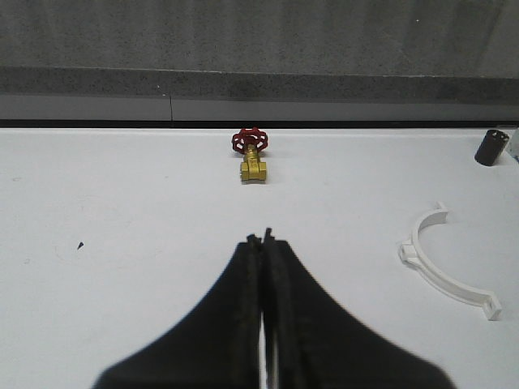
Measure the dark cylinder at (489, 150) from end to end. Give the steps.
Real size ≈ 5.1 cm
Edges: (483, 164), (499, 131)
Size in the image = sqrt((499 - 483)^2 + (164 - 131)^2) = 37 px
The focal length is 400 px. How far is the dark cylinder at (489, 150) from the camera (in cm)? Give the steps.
Depth = focal length * real size / size in the image = 400 * 5.1 / 37 = 55.1 cm
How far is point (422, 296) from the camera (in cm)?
41.0
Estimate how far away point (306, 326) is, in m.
0.07
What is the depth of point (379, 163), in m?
0.58
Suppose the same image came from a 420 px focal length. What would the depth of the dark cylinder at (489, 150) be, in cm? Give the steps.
Depth = focal length * real size / size in the image = 420 * 5.1 / 37 = 57.9 cm
